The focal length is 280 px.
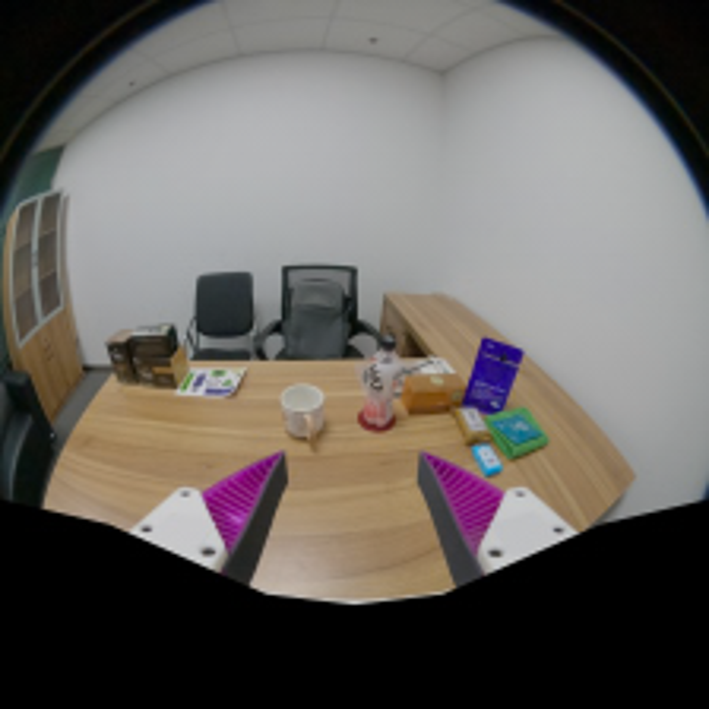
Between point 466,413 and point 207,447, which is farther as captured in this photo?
point 466,413

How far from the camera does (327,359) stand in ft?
4.58

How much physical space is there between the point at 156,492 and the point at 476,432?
693 mm

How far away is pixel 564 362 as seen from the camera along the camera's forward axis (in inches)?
32.99

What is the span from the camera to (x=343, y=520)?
40.2 cm

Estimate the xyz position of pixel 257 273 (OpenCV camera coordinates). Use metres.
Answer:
(-0.650, -0.535, 1.727)

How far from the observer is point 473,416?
2.040ft

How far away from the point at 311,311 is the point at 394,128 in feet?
4.61

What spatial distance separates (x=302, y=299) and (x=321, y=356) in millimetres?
304

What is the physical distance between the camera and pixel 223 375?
0.75m

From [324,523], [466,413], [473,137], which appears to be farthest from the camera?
[473,137]

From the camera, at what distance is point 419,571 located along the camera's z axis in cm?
31.5

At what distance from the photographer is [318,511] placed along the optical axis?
0.41 metres

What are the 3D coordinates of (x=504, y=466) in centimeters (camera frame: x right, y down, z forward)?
(33.3, 25.2, 51.2)

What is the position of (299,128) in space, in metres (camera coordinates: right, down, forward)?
(-0.360, -1.450, 1.300)

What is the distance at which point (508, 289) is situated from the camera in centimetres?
116.1

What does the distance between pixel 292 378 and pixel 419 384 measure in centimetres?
35.0

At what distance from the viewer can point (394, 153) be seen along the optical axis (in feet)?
4.87

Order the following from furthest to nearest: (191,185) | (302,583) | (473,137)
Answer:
(191,185) > (473,137) > (302,583)

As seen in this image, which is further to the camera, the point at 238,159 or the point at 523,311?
the point at 238,159

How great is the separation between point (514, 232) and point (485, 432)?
991mm

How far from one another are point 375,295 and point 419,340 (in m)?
0.94

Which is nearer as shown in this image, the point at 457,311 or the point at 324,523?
the point at 324,523
